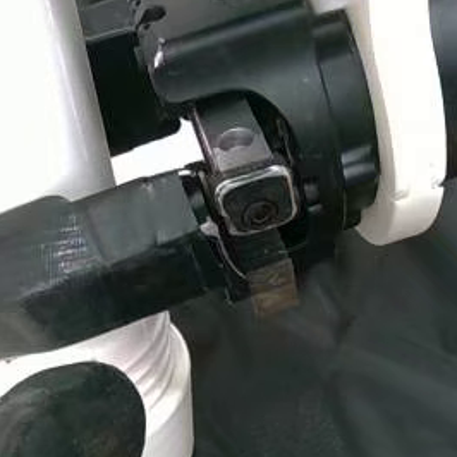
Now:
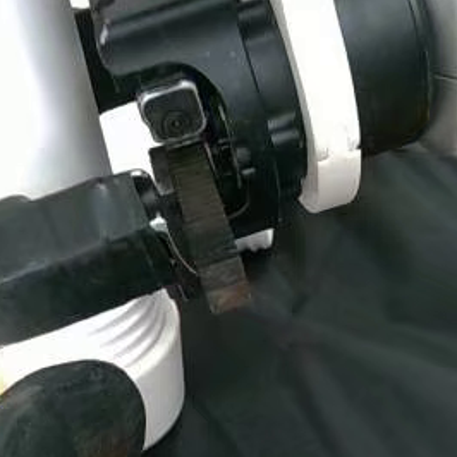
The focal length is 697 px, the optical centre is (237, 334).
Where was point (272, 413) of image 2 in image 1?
[308, 452]
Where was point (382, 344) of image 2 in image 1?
[435, 377]
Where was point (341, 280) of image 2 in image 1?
[390, 300]
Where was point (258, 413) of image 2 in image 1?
[292, 451]
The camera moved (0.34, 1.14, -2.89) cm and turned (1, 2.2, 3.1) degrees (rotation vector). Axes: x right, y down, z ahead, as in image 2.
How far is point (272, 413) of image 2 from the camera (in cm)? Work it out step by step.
Match in image 1: (308, 452)
Lens distortion: small
Corrected for the turn = (308, 452) rotated by (-1, -2.2, -3.1) degrees = (288, 461)
Disparity in y = 461 − 413 = 48 px
Pixels from centre = 461 − 334 = 127 px
Depth = (focal length × move down − pixels from centre × move ahead) / disparity = (697 × 1.14 − 127 × (-2.89)) / 48 = (794.58 − (-367.03)) / 48 = 1161.61 / 48 = 24.2 cm
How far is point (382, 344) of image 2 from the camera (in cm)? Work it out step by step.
Match in image 1: (435, 377)
Lens distortion: small
Corrected for the turn = (435, 377) rotated by (-1, -2.2, -3.1) degrees = (409, 379)
Disparity in y = 379 − 344 = 35 px
Pixels from centre = 379 − 334 = 45 px
Depth = (focal length × move down − pixels from centre × move ahead) / disparity = (697 × 1.14 − 45 × (-2.89)) / 35 = (794.58 − (-130.05)) / 35 = 924.63 / 35 = 26.4 cm
